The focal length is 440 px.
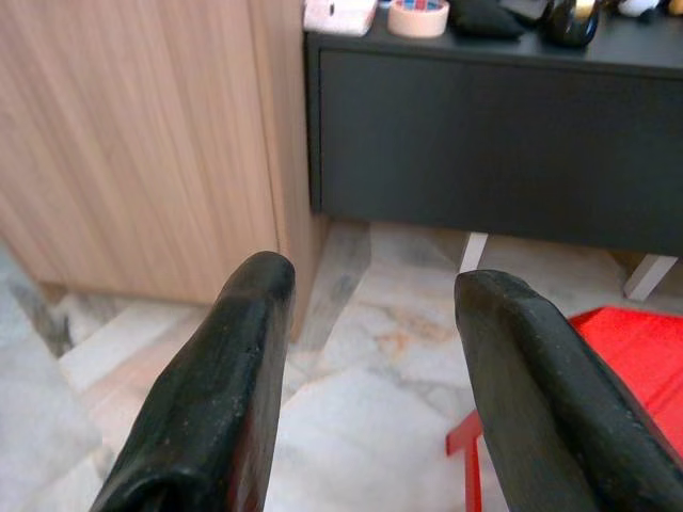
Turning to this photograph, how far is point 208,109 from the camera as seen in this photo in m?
0.556

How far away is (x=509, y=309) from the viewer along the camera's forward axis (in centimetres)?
7.6

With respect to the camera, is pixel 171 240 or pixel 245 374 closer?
pixel 245 374

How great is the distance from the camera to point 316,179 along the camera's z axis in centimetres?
82.2

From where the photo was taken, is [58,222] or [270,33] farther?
[58,222]

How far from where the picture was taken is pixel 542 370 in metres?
0.064

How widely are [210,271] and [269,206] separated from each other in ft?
0.726

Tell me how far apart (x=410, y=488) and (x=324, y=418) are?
0.630 ft

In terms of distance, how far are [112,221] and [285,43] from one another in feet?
1.405

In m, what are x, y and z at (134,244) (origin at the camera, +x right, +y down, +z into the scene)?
(-0.379, -0.016, 0.779)

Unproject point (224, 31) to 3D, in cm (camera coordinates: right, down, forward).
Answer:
(-13.4, -24.7, 48.1)

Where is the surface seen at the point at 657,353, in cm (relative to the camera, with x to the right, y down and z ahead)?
(29.6, 9.5, 40.7)

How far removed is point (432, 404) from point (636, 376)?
0.492m

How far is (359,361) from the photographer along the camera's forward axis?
2.966 ft

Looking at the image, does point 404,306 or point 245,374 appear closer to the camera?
point 245,374

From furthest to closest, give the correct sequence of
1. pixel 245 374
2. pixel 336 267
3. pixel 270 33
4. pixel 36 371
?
pixel 336 267, pixel 36 371, pixel 270 33, pixel 245 374

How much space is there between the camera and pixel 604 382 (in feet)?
0.198

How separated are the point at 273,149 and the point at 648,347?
486 millimetres

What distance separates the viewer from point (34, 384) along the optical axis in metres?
0.845

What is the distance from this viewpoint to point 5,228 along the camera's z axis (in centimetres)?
80.5

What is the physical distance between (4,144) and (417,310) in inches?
32.28

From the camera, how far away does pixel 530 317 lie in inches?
2.87

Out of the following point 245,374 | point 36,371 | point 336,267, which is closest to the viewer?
point 245,374
